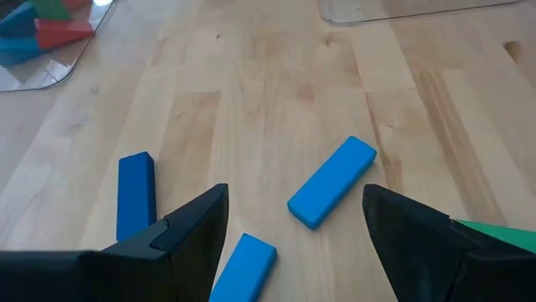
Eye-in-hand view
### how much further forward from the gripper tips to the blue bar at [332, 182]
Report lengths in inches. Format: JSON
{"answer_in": 3.1}

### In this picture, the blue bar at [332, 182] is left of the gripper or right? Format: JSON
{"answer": "right"}

